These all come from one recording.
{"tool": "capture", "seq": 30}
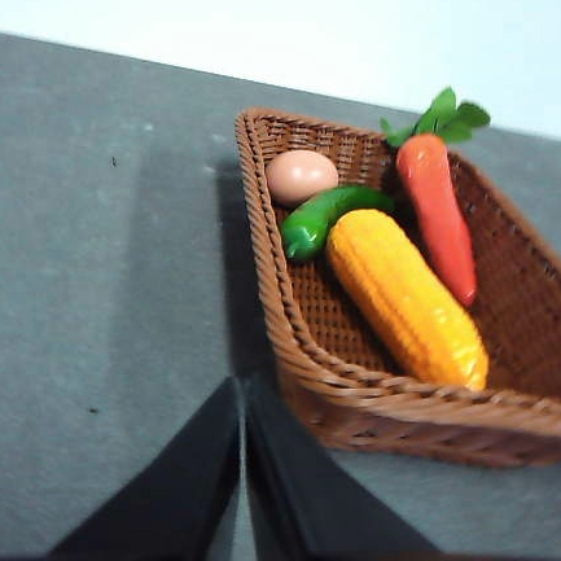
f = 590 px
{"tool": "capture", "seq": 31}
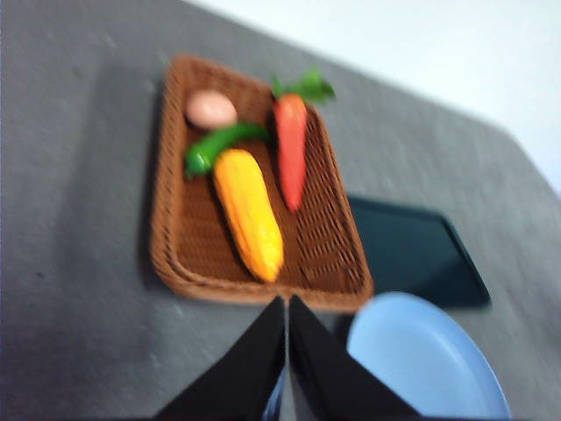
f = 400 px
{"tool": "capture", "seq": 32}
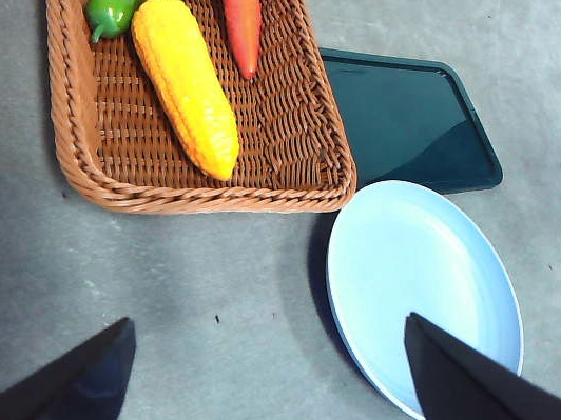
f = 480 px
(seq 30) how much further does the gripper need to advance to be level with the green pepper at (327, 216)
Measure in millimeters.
about 259 mm
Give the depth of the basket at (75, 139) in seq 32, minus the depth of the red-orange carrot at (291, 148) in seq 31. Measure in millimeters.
-201 mm
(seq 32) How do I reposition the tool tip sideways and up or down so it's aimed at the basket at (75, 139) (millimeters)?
104 mm to the left and 19 mm up
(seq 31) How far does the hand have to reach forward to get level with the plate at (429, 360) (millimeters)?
about 240 mm
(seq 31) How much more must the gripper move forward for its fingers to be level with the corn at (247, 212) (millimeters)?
about 224 mm
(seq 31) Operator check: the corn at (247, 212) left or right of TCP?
left
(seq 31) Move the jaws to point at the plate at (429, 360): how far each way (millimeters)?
151 mm to the right and 228 mm down
